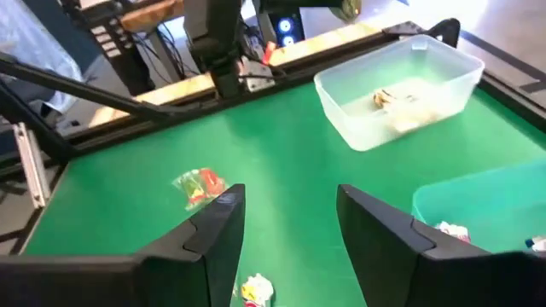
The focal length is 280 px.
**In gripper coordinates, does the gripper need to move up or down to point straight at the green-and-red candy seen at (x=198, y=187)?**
down

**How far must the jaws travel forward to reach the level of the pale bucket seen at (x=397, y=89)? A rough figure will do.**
approx. 35 centimetres

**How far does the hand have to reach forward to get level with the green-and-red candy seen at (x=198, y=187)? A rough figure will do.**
approx. 25 centimetres

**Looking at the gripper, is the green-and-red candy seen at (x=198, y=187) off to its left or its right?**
left

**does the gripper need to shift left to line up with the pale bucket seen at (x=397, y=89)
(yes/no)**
no

